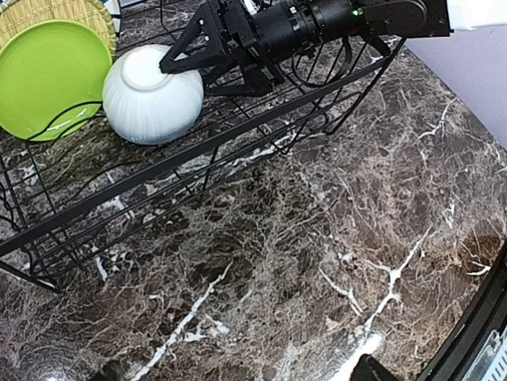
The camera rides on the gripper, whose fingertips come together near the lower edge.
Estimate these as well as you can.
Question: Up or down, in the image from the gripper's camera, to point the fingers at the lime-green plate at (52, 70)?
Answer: Up.

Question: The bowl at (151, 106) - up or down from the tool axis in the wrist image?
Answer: Up.

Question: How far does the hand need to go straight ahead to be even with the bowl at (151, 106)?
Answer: Approximately 0.273 meters.

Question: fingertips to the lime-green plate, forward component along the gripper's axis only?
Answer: Approximately 0.290 meters.

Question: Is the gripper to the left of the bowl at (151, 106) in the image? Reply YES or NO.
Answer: NO.

